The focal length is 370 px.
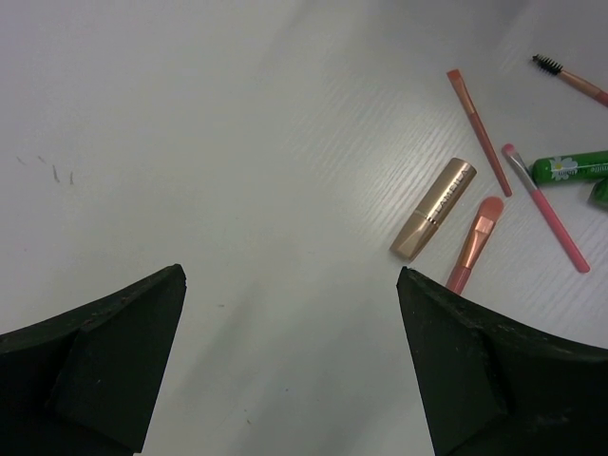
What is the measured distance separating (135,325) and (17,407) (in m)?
0.043

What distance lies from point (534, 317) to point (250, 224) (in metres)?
0.222

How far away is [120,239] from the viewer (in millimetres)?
320

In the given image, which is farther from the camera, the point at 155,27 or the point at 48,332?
the point at 155,27

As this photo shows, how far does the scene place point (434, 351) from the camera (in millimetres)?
109

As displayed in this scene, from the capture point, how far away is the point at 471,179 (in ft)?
0.873

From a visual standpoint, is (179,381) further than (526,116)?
Yes

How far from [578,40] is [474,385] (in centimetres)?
30.0

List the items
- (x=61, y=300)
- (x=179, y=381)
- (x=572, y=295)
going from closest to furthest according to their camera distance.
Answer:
(x=572, y=295), (x=179, y=381), (x=61, y=300)

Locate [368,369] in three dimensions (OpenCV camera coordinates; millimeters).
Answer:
(46, 106, 280)

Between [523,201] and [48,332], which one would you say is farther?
[523,201]

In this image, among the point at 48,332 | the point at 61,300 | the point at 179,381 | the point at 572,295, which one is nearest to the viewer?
the point at 48,332

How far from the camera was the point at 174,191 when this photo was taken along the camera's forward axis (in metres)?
0.314

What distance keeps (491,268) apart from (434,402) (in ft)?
0.618

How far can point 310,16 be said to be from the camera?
0.997ft

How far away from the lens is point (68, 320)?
9.0 centimetres

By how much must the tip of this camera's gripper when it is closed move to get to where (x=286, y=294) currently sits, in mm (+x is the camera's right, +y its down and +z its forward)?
(-10, 34, 144)

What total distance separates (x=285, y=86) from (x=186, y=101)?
0.285ft

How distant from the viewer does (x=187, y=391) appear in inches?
11.87

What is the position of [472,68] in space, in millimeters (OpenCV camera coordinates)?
(125, -121, 280)

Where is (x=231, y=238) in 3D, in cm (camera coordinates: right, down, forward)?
(-6.2, 0.9, 30.4)

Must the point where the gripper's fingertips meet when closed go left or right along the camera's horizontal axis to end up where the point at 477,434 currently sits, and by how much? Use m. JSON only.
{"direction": "right", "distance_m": 0.045}

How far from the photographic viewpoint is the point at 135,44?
0.329m

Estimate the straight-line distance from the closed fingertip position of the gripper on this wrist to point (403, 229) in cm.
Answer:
15.2

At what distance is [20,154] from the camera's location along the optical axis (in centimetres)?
34.1

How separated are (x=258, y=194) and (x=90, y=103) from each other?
0.181 metres

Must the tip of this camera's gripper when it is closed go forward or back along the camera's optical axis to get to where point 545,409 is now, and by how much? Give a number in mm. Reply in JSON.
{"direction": "back", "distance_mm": 90}
